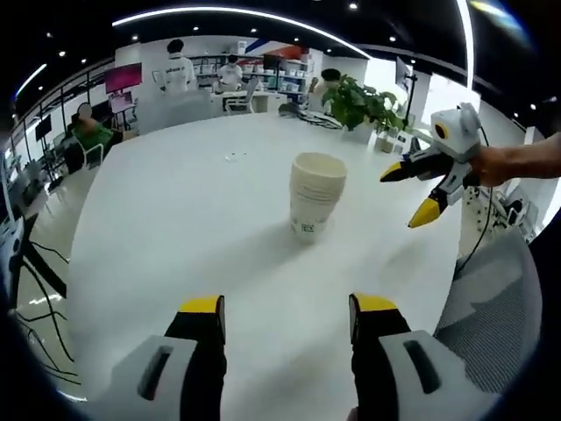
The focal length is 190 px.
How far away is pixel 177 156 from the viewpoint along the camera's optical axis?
1.598 feet

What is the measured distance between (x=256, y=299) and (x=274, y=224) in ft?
0.439

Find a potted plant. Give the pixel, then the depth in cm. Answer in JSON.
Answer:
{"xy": [360, 103], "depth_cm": 61.7}

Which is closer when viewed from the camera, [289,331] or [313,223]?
[289,331]

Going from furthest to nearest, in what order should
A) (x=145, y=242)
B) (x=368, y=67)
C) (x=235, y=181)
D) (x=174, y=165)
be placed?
(x=368, y=67) > (x=174, y=165) > (x=235, y=181) > (x=145, y=242)

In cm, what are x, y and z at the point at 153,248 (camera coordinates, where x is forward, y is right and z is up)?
(23.5, -20.8, -6.2)

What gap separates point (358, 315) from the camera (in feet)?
0.254

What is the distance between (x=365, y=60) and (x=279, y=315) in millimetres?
6792

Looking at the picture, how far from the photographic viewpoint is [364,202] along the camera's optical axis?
38.6cm

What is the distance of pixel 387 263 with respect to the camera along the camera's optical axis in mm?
259

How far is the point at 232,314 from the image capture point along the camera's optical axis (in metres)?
0.184

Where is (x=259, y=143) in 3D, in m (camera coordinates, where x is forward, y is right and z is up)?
(0.603, -0.087, 0.226)

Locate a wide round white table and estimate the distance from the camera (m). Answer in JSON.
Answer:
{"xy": [158, 228], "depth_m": 0.267}

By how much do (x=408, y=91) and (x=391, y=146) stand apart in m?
1.809

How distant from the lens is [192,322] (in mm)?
70

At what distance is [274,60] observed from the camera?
10.304ft

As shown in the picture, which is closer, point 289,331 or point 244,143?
point 289,331

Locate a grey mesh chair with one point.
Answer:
[500, 306]

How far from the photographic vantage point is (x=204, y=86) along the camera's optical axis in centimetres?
367.4

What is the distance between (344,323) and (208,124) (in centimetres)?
93.1
